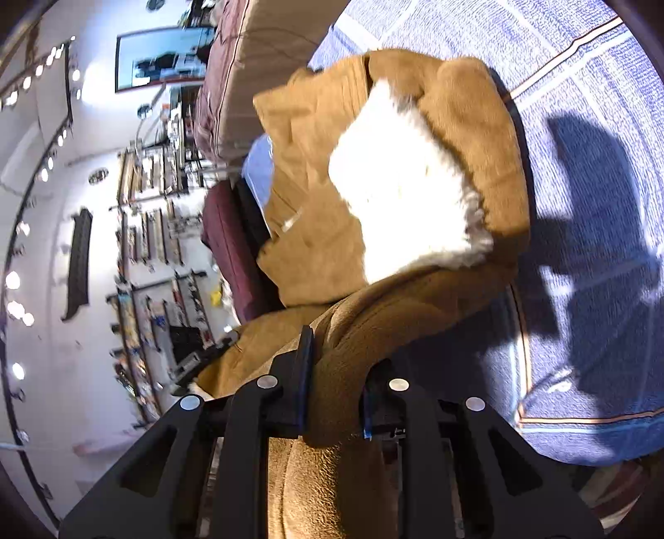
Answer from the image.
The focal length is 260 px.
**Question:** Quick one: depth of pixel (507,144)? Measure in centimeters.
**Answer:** 12.5 centimeters

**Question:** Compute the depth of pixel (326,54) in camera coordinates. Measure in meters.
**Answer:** 0.269 meters

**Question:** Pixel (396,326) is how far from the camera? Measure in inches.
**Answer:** 4.0 inches

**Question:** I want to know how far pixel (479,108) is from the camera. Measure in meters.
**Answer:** 0.127 meters

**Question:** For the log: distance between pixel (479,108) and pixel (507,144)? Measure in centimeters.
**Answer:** 3.1 centimeters

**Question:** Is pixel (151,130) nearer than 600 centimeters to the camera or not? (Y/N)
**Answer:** Y

